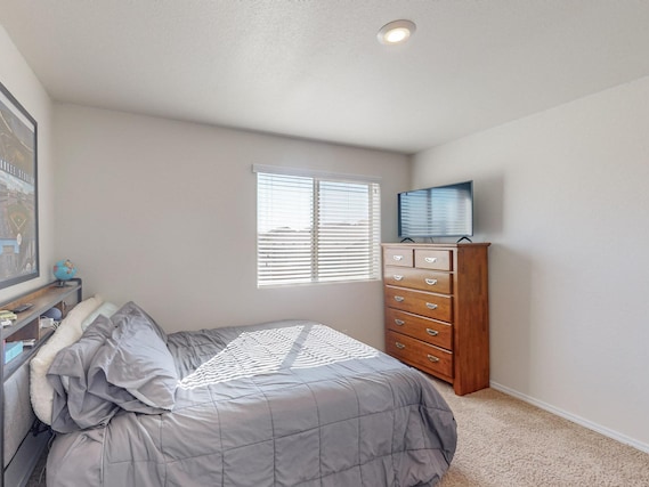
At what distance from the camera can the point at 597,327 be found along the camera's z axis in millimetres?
2457

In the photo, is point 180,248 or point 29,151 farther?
point 180,248

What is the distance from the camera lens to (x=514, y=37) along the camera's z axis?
5.89 ft

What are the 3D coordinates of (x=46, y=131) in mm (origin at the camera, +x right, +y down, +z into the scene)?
(-2012, -809, 2453)

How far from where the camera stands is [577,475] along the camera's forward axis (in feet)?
6.48

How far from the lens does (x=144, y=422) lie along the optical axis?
1.53 m

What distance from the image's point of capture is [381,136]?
3481 mm

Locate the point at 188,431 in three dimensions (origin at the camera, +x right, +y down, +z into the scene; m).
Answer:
(-0.61, 0.85, 1.53)

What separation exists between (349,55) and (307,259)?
6.97 ft

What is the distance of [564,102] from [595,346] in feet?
6.15

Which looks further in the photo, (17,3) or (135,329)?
(135,329)

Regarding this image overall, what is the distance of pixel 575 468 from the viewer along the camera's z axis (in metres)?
2.04

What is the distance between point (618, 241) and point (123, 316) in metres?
3.45

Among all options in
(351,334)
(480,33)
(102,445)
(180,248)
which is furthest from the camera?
(351,334)

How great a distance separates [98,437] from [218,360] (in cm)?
85

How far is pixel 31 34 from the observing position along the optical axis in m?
1.80

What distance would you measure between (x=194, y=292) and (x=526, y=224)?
3015 millimetres

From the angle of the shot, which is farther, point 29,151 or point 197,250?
point 197,250

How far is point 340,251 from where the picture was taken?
3844 mm

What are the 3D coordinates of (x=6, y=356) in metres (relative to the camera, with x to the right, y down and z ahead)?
(-1.27, 0.45, 1.36)

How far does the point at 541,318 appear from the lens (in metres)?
2.81

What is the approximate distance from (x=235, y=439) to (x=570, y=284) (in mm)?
2627

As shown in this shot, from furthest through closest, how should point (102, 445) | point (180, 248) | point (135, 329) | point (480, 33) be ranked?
1. point (180, 248)
2. point (135, 329)
3. point (480, 33)
4. point (102, 445)
